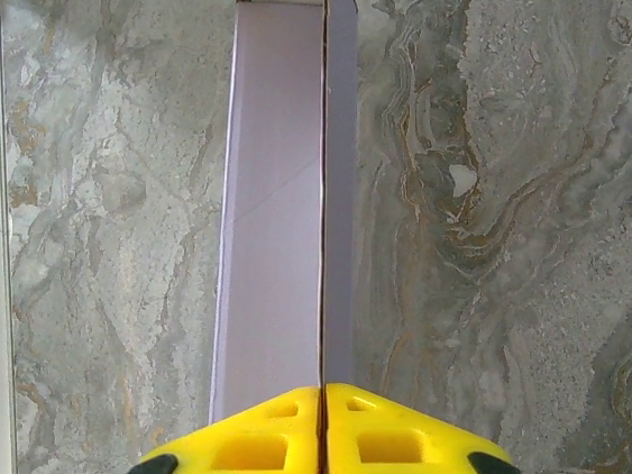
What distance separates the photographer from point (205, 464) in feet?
0.21

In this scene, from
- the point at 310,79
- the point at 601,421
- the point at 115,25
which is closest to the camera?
the point at 310,79

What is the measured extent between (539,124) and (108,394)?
32.5 cm

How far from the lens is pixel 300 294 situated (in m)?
0.12

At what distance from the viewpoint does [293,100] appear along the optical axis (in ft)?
0.44

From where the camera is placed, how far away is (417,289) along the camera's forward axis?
27.5 centimetres

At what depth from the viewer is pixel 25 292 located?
10.58 inches

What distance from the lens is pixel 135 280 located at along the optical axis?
0.890 feet

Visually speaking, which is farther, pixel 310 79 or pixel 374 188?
pixel 374 188

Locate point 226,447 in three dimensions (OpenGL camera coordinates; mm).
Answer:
(-15, -34, -71)

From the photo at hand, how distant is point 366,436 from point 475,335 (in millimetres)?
224

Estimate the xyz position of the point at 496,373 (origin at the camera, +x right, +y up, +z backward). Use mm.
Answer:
(112, -84, -268)

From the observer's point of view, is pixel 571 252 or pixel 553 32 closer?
pixel 571 252

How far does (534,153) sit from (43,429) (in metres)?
0.35

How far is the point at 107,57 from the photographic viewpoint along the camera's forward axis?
0.958 ft

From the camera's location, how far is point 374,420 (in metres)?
0.07

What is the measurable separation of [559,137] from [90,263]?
31.6 cm

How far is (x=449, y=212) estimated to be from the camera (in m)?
0.28

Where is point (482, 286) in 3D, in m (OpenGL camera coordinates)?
(0.105, -0.032, -0.276)

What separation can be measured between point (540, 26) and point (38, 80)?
34.3 centimetres

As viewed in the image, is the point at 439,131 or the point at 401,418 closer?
the point at 401,418

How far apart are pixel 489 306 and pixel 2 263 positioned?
306 millimetres

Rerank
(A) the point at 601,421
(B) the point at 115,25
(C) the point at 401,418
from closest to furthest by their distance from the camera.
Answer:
(C) the point at 401,418 → (A) the point at 601,421 → (B) the point at 115,25
